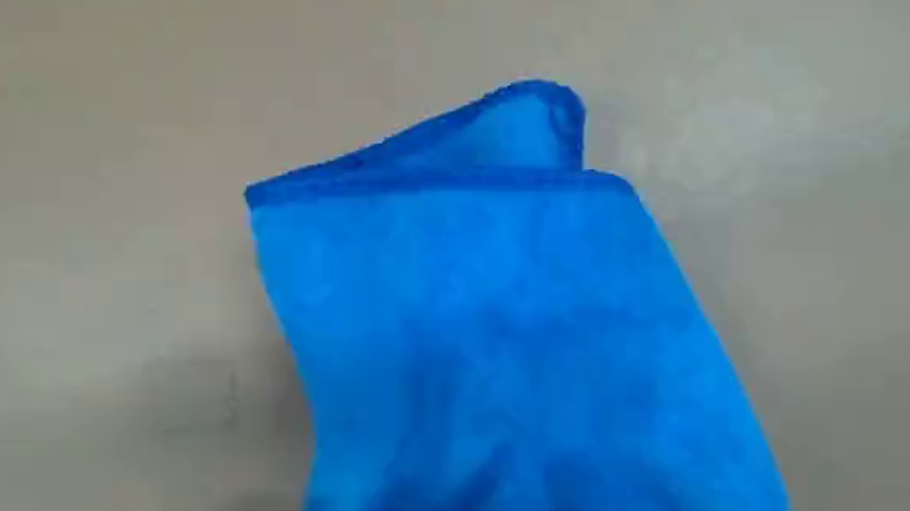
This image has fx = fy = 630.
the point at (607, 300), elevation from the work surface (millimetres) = 33
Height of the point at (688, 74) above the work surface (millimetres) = 0
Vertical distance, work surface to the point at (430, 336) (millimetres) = 39
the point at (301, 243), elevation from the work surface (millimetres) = 48
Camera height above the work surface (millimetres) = 190
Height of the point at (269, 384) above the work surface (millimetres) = 0
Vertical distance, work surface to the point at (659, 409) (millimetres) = 34
